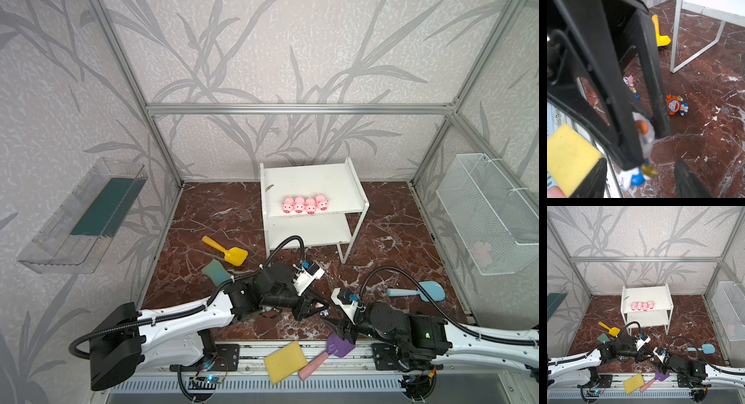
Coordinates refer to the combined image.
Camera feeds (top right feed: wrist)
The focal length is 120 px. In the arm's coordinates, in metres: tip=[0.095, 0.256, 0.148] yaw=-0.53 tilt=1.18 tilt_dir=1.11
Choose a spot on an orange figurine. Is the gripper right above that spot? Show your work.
Orange figurine: pixel (675, 105)
Where the gripper would land: (651, 185)
Gap right in the picture ≈ 0.060 m
Gap up in the picture ≈ 0.125 m
Picture right, in the arm's axes = (cos(yaw), sin(yaw)) = (cos(-0.53), sin(-0.53)) = (0.863, -0.506)
Picture up, in the arm's axes = (-sin(yaw), cos(yaw)) = (0.506, 0.863)
Move = gap right × picture right + gap up × picture up = 0.060 × (0.863, -0.506) + 0.125 × (0.506, 0.863) = (0.115, 0.078) m
New position = tip + move = (0.095, 0.256) + (0.115, 0.078) = (0.210, 0.334) m
Distance to move = √(0.115² + 0.078²) = 0.139 m
Lined up (within 0.02 m)? 0.139 ≥ 0.02, so no
